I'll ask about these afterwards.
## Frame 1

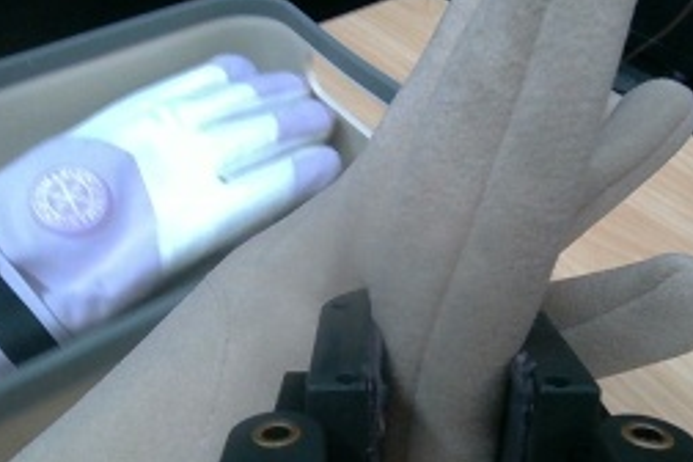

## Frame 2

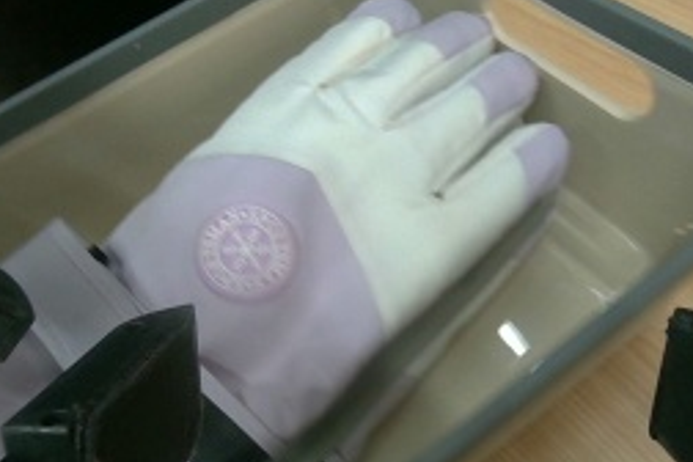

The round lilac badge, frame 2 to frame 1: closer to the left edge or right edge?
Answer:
Left edge.
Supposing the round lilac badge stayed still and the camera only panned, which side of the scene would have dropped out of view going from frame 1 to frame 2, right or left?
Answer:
Right.
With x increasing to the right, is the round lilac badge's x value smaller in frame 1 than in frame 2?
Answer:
Yes.
